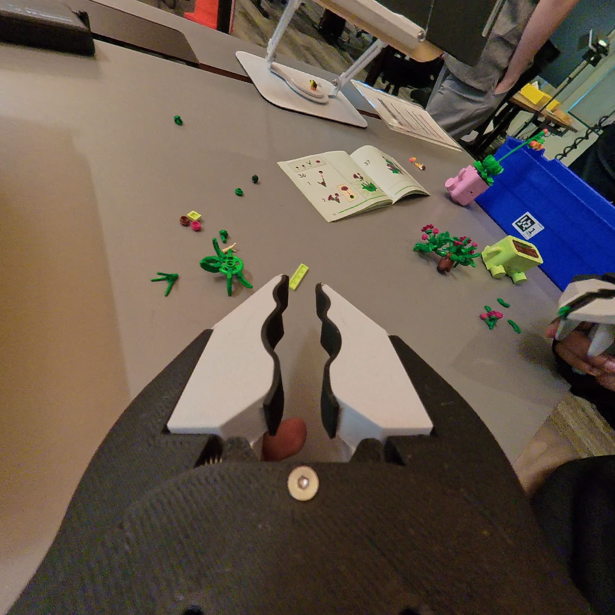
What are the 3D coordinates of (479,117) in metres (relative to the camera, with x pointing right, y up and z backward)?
(0.709, 0.780, -1.061)

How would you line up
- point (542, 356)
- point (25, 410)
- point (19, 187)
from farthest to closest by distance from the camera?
1. point (542, 356)
2. point (19, 187)
3. point (25, 410)

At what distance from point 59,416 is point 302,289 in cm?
16.8

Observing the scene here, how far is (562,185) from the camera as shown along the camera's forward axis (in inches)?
16.21

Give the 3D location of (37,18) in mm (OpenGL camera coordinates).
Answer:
(-254, 272, -243)

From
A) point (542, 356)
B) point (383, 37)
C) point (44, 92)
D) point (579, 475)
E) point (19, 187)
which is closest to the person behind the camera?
point (19, 187)

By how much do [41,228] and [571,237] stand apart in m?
0.656

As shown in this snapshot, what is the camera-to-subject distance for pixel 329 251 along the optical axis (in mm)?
266

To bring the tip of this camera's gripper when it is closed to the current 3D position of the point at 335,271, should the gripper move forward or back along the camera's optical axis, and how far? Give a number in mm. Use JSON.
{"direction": "forward", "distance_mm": 102}

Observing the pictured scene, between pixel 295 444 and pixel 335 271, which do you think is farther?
pixel 335 271

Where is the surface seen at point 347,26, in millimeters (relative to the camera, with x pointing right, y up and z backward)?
(662, 4621, -4247)

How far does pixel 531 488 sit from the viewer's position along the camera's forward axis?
0.250m

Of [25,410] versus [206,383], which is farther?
[25,410]

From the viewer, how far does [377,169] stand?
1.258 feet

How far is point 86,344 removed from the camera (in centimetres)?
14.3

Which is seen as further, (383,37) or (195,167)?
(383,37)

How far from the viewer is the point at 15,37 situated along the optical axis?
0.791ft

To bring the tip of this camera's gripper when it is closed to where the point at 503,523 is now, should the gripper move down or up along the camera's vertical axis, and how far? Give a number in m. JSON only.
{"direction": "down", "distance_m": 0.055}

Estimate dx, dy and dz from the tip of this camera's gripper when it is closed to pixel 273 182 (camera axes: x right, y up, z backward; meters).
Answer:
(-0.039, 0.127, -0.139)

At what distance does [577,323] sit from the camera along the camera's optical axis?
0.829ft

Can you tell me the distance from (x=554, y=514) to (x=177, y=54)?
2.218 ft

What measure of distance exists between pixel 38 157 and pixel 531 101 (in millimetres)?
4543

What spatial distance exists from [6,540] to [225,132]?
36.3 cm

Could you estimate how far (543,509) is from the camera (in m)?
0.230

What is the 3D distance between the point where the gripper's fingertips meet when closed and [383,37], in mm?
441

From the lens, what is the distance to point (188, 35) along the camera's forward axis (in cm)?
40.5

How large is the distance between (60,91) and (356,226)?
31.1 cm
